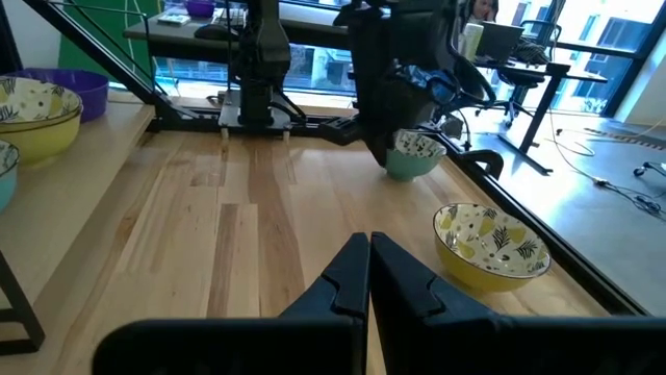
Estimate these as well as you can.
How far away does the spot at (87, 178) sit from the point where this was shot (cm)? Round it.
The depth is 35 centimetres.
How far away does the spot at (76, 274) sit from the point where this was shot (cm)? Round it.
The depth is 30 centimetres.
How far away does the spot at (398, 125) sit from the point where this was shot (cm)? Round it.
The depth is 44 centimetres.
